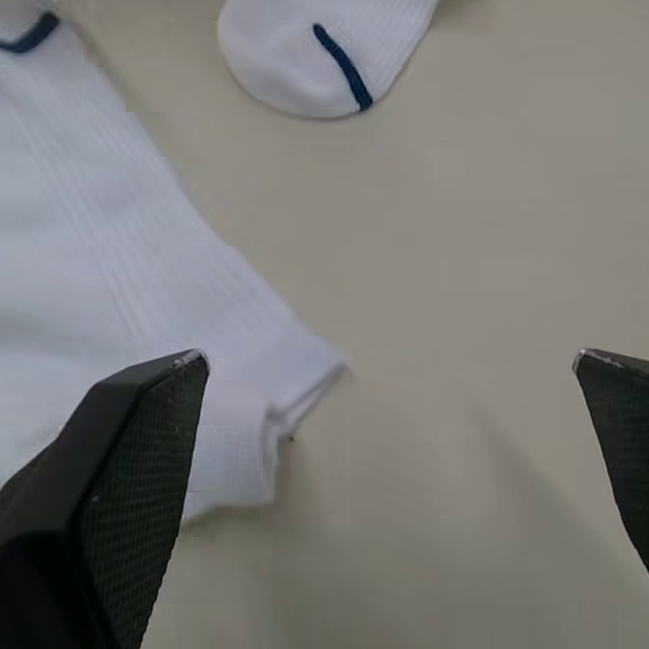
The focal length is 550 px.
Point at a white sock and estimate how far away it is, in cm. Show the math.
Position in the image: (316, 46)
Edges: (221, 47), (414, 47)
Span in pixels = 414 - 221 = 193 px
Physical span ≈ 8.4 cm
Distance = focal length * physical span / span in pixels = 550 * 8.4 / 193 = 23.9 cm
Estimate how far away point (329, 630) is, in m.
0.115
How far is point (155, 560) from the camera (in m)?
0.075
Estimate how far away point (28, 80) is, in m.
0.200
